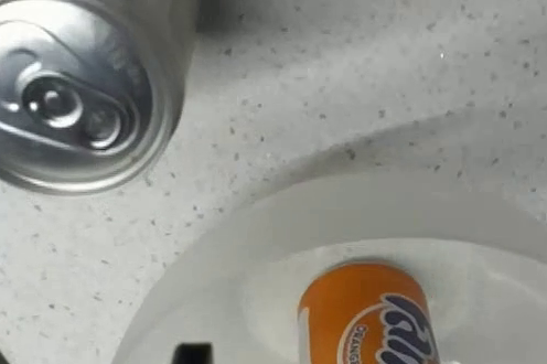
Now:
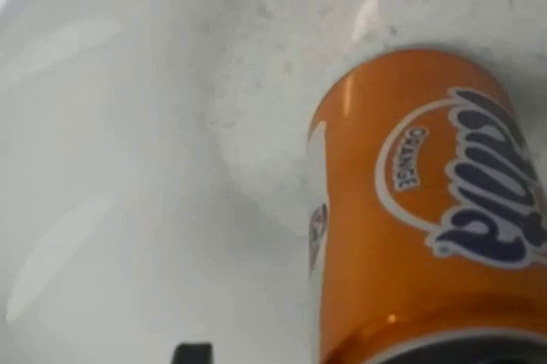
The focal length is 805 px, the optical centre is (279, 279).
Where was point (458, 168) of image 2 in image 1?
[382, 354]
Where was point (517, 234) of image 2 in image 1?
out of view
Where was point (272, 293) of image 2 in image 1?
out of view
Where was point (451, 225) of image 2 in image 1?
out of view
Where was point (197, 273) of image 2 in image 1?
out of view
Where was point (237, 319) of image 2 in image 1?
out of view
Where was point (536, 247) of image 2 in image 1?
out of view
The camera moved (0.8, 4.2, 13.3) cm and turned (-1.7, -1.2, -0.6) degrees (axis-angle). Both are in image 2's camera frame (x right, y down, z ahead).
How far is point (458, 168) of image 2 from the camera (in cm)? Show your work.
Same point in image 1: (382, 354)
Lens distortion: small
With the camera's turn undone = (382, 354) rotated by (1.7, 1.2, 0.6) degrees = (398, 331)
Shift in y = 331 - 168 = 163 px
Pixels from centre = 331 - 279 = 52 px
Depth = (focal length * move down - pixels from centre * move ahead) / shift = (805 * 4.2 - 52 * 13.3) / 163 = (3381 - 691.6) / 163 = 2689.4 / 163 = 16.5 cm
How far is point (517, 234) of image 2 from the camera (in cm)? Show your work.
Same point in image 1: out of view, so can't triangulate
Depth ≈ 15.1 cm
